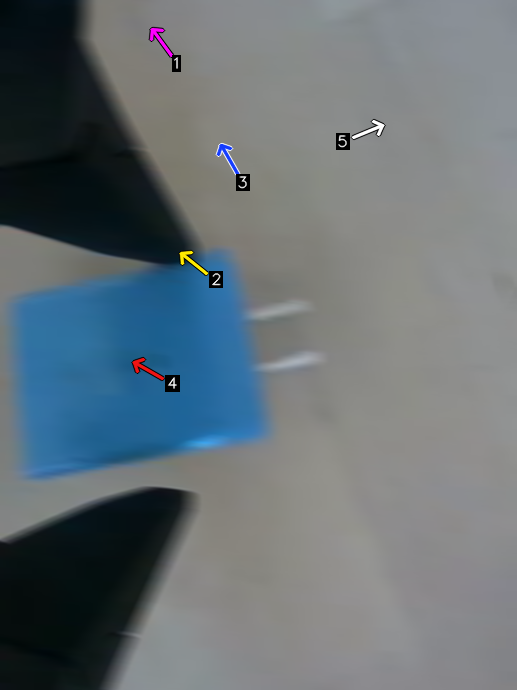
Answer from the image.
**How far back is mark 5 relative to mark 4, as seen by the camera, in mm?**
22 millimeters

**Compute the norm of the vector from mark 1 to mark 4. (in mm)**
92 millimeters

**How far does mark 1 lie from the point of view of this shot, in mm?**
124 millimeters

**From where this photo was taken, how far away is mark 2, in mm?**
98 millimeters

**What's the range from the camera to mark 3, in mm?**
128 millimeters

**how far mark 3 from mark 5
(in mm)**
45 millimeters

